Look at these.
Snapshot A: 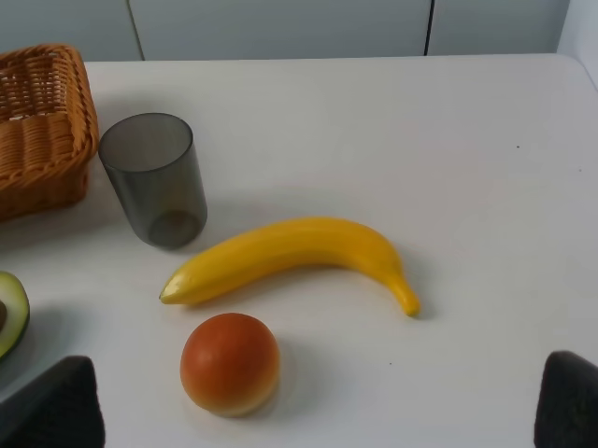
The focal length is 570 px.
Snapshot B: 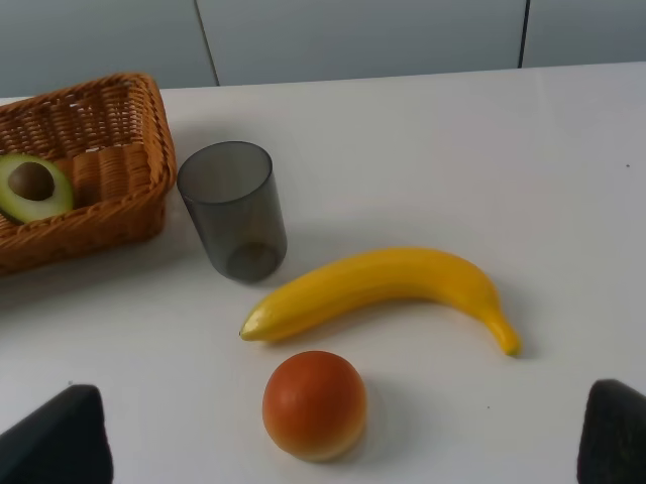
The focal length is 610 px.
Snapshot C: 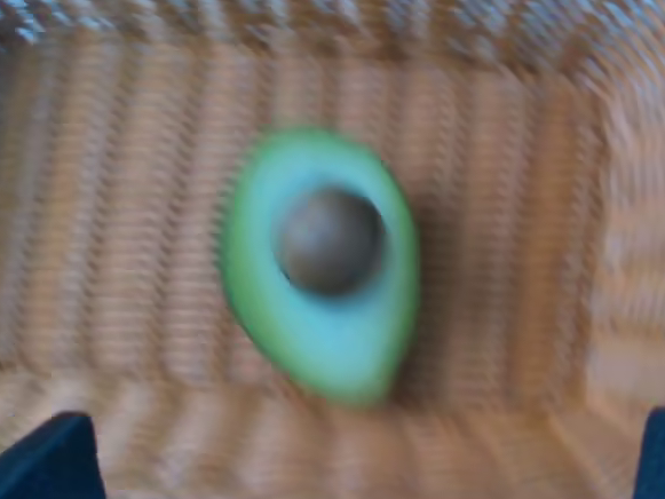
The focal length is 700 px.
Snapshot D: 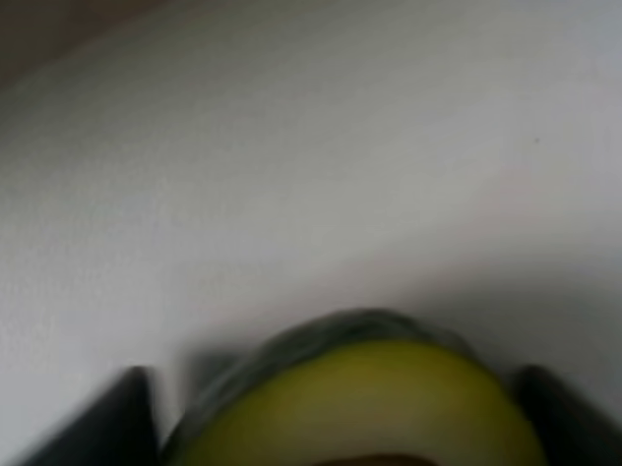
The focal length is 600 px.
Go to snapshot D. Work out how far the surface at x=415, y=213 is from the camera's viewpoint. The surface at x=415, y=213 sits about 0.134m away.
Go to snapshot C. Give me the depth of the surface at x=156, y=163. I'd estimate 0.261m.
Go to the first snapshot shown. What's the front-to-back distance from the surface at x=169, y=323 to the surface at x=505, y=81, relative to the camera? The surface at x=505, y=81 sits 0.194m further back.
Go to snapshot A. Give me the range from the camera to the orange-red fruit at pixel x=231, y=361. That's 0.355m.
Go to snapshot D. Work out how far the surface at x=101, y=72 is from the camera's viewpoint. It's about 0.127m away.
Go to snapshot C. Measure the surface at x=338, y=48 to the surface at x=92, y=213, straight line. I'd say 0.110m.
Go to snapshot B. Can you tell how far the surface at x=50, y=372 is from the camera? The surface at x=50, y=372 sits about 0.454m away.
